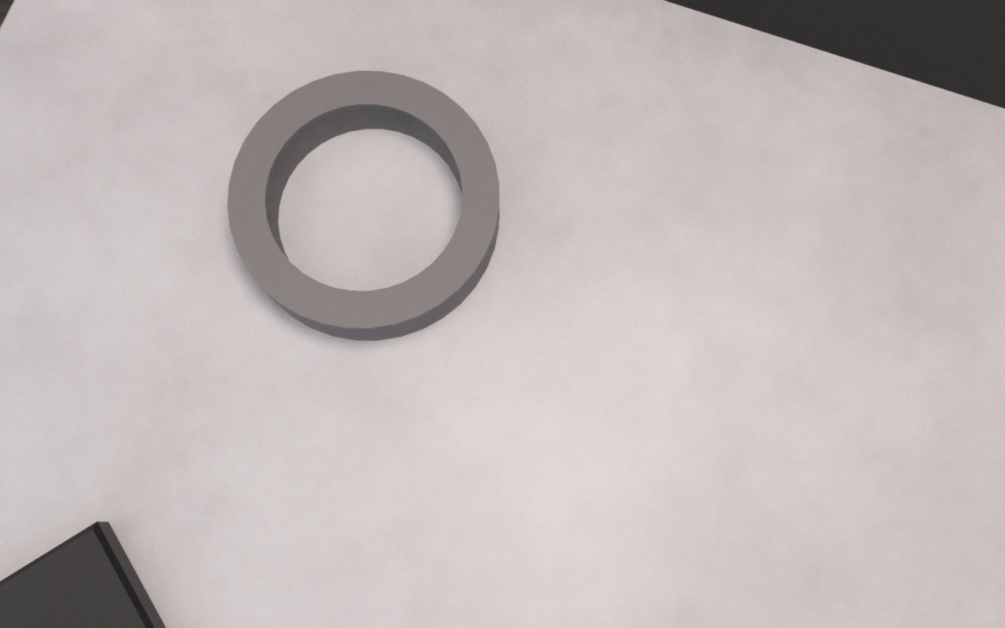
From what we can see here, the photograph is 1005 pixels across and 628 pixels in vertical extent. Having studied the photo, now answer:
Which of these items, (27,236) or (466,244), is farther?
(27,236)

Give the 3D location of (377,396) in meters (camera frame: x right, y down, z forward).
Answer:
(-0.049, 0.032, 0.384)

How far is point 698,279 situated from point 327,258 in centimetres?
15.0

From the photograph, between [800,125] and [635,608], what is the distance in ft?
0.684

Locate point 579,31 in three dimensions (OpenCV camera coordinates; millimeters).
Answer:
(33, -121, 419)

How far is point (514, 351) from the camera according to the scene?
0.388 m

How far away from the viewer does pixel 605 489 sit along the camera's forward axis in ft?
1.235

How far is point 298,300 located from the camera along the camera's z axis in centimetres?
36.7

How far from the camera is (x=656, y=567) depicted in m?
0.370

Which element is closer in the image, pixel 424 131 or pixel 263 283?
pixel 263 283

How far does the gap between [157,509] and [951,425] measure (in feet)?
1.014

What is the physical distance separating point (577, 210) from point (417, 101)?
7.8 cm

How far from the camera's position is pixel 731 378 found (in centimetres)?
38.6

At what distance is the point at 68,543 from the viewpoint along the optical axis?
1.166ft

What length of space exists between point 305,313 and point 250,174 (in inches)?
2.37

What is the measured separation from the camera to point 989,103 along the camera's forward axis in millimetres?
413

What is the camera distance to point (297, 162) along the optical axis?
40.3 centimetres

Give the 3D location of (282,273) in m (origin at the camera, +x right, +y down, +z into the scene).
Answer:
(-0.083, -0.015, 0.370)

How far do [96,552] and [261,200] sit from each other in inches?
5.61

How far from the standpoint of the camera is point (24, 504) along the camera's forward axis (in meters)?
0.373
